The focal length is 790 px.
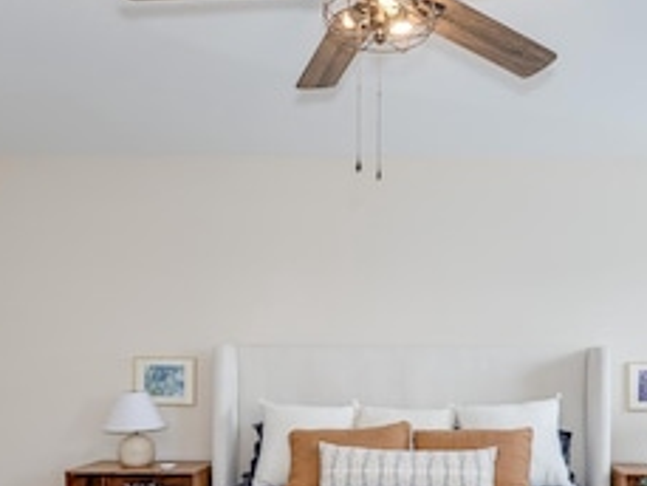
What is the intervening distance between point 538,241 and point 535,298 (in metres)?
0.34

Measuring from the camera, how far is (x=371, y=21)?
214 centimetres

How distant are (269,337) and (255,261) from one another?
1.52ft

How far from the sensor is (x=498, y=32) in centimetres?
224

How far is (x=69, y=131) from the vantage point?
4.56 meters

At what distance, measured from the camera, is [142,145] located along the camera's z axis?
15.7 ft

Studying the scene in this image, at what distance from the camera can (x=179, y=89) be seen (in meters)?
3.84

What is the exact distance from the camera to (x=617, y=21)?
9.56 ft

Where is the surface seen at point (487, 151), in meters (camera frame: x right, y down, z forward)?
(0.96, -0.50, 4.58)

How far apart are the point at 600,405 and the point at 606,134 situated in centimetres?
147

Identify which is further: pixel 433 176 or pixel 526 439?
pixel 433 176

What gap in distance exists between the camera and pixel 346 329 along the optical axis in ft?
15.4

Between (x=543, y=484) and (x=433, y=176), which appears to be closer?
(x=543, y=484)

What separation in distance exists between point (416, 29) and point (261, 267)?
282 cm

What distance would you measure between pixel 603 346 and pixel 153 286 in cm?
269

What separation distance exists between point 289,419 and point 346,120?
1561 millimetres

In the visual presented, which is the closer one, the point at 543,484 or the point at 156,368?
the point at 543,484

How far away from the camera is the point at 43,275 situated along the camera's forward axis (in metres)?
4.98

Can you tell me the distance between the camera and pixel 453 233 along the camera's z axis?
4.72 metres

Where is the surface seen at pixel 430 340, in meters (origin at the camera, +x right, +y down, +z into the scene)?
(0.66, 0.60, 4.64)

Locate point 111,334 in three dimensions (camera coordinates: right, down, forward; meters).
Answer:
(-1.25, 0.58, 4.86)
